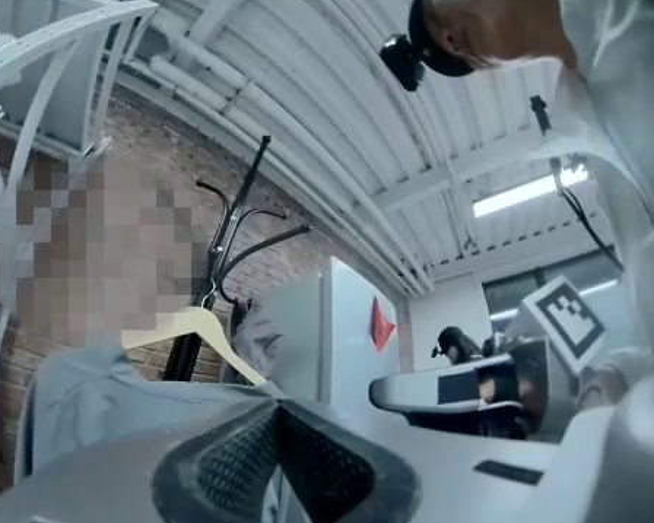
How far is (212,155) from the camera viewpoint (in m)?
1.21

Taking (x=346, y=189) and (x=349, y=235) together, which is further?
(x=349, y=235)

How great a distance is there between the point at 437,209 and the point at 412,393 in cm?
270.1

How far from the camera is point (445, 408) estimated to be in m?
0.12

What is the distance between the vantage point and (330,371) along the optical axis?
49.8 centimetres

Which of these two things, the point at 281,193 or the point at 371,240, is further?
the point at 371,240

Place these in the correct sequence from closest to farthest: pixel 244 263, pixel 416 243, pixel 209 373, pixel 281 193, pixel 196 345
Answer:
pixel 196 345 < pixel 209 373 < pixel 244 263 < pixel 281 193 < pixel 416 243

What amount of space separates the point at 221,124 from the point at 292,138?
1.532 ft

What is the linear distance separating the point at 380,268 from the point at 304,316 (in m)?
2.31

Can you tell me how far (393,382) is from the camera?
15.7 cm

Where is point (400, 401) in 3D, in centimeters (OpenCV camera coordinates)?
(5.9, 10.0, 14.5)

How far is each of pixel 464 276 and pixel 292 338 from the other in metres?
3.52

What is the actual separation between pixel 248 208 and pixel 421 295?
316.4 cm

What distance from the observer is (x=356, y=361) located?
0.59 metres

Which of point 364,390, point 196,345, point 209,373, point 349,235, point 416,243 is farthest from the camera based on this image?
point 416,243

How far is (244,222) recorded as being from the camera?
1.24 meters

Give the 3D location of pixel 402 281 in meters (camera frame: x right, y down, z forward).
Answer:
(1.063, 0.263, 3.136)

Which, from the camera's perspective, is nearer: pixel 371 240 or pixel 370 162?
pixel 370 162

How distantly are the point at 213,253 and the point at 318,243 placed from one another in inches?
55.76

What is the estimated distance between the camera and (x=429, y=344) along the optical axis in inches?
125.43

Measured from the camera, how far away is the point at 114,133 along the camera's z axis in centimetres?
71.2

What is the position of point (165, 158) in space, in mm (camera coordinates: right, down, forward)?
(-814, -581, 926)

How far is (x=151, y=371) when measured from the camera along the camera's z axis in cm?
58.4
